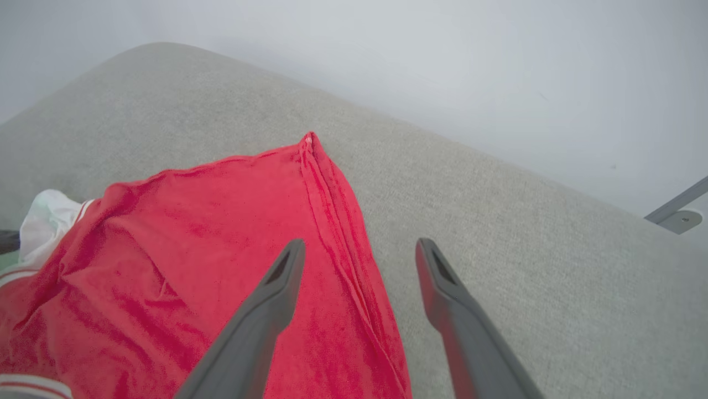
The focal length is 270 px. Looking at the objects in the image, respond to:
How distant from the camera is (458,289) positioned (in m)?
0.079

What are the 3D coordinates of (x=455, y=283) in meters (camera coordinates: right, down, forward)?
(0.031, 0.026, 0.082)

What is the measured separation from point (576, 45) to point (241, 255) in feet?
1.532

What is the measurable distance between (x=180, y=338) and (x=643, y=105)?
0.586 meters

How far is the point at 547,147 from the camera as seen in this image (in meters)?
0.441

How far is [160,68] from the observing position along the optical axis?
0.459 metres

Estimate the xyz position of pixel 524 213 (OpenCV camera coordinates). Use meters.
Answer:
(0.194, 0.019, 0.303)

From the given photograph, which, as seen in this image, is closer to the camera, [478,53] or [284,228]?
[284,228]

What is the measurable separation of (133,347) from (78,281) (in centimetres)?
8.5

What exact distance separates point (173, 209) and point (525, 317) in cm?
36.0

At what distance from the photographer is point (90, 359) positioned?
207 mm

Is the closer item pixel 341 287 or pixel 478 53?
pixel 341 287

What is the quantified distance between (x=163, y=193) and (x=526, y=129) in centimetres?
52.2

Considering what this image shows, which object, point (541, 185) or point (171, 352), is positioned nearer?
point (171, 352)

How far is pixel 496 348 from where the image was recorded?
2.42 inches

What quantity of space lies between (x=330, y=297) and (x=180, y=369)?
0.126 m

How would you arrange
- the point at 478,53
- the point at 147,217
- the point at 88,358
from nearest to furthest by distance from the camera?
the point at 88,358 < the point at 147,217 < the point at 478,53

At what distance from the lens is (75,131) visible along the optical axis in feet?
1.203

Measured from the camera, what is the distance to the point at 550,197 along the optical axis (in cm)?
32.1

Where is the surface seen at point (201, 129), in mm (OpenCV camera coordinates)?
(-203, -91, 364)

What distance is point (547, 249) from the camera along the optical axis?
0.278 meters

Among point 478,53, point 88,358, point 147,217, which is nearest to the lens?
point 88,358

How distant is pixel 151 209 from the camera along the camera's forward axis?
286mm
